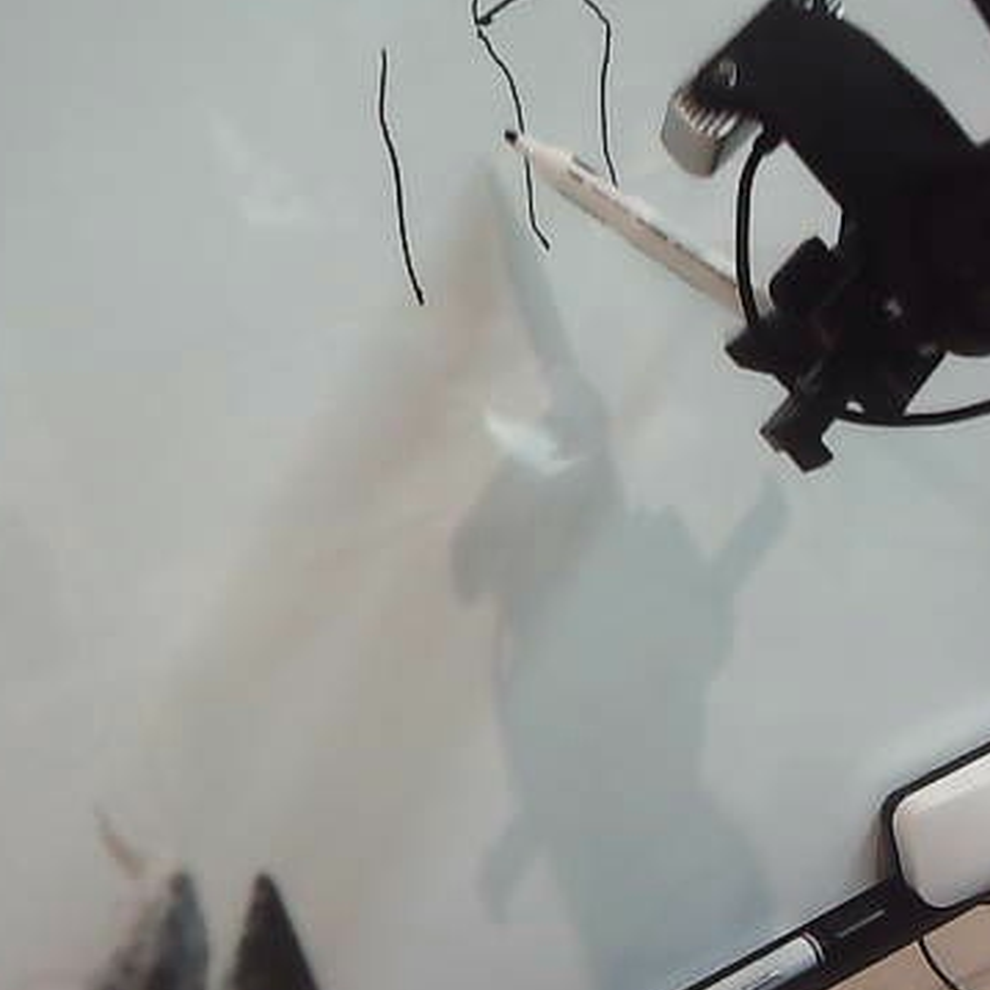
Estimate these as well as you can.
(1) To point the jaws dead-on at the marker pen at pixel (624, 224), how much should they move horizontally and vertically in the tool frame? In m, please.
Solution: 0.117 m to the right, 0.091 m down
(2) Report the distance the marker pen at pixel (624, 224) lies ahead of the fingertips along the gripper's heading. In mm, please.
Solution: 401 mm
